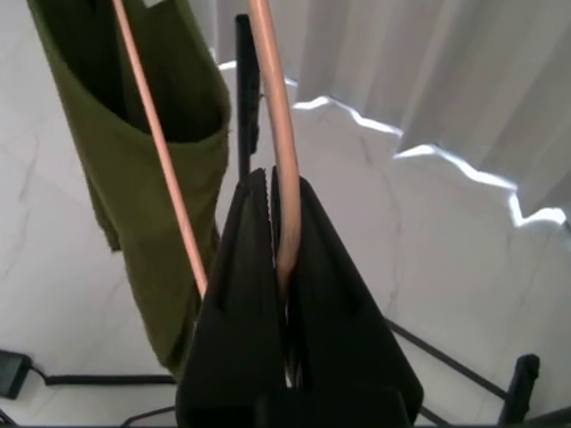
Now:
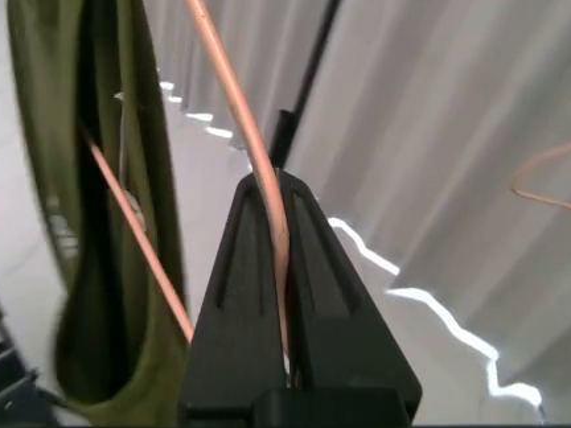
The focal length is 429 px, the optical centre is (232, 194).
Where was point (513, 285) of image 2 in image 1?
[526, 116]
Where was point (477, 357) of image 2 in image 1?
[497, 194]
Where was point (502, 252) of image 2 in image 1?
[510, 85]
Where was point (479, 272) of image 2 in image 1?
[486, 112]
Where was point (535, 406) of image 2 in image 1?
[561, 223]
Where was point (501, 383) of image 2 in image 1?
[525, 214]
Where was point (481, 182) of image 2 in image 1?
[476, 14]
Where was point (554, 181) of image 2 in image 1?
out of view
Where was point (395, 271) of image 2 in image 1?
[399, 133]
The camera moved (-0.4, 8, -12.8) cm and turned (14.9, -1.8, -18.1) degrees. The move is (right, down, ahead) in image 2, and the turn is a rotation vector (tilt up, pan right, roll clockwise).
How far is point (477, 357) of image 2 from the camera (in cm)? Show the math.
Same point in image 1: (497, 194)
Lens distortion: small
Without the rotation = (497, 194) rotated by (-14.9, 1.8, 18.1) degrees = (500, 401)
Disparity in y = 401 - 357 = 44 px
Pixels from centre = 401 - 194 = 207 px
Depth = (focal length × move down - pixels from centre × move ahead) / disparity = (429 × 8 - 207 × (-12.8)) / 44 = (3432 - (-2649.6)) / 44 = 6081.6 / 44 = 138.2 cm
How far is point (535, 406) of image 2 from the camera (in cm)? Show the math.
Same point in image 1: (561, 223)
Lens distortion: too large to triangulate
Depth by eye ≈ 126.3 cm
